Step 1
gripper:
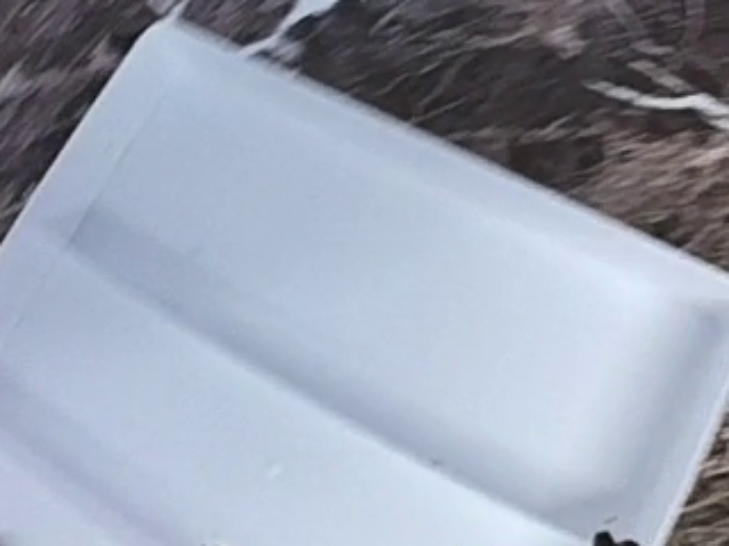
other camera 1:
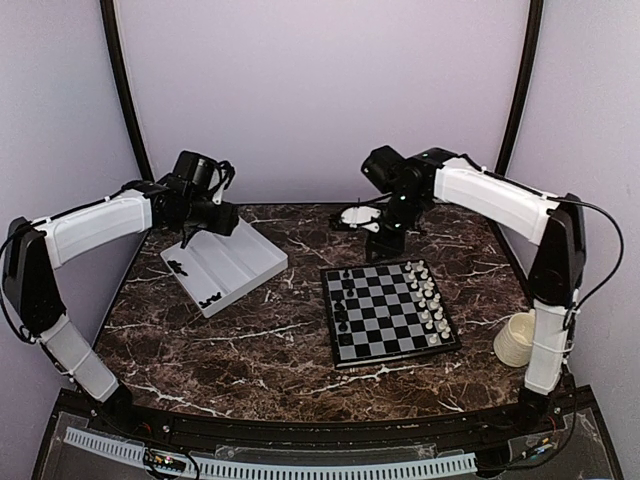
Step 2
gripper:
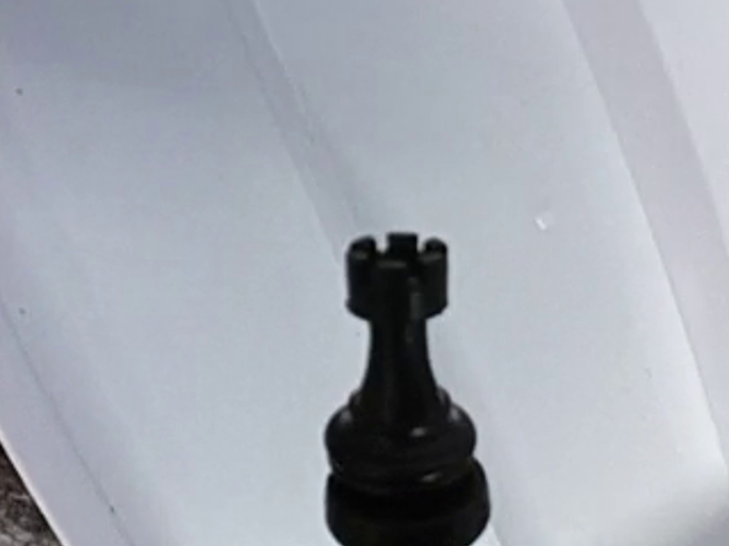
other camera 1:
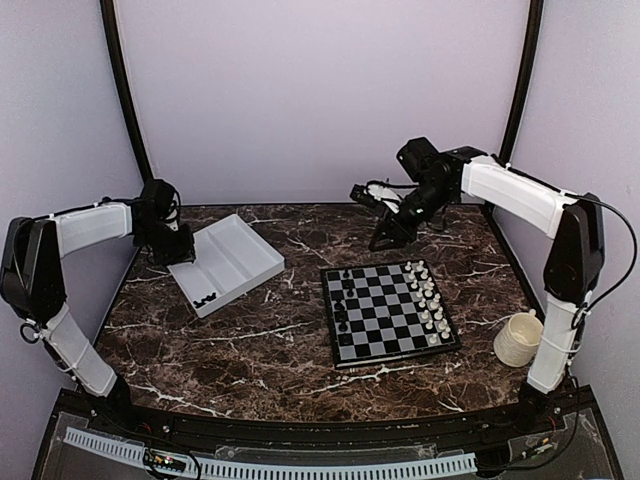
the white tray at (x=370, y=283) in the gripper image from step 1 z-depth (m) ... 0.303
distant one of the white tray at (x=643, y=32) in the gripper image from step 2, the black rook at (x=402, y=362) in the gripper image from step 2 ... white tray
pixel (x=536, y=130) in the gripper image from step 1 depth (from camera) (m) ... 0.313
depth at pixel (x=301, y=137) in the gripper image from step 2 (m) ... 0.178
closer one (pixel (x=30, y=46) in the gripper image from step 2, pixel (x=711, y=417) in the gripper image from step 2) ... pixel (x=30, y=46) in the gripper image from step 2
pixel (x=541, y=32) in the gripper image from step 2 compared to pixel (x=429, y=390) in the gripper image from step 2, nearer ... pixel (x=429, y=390) in the gripper image from step 2
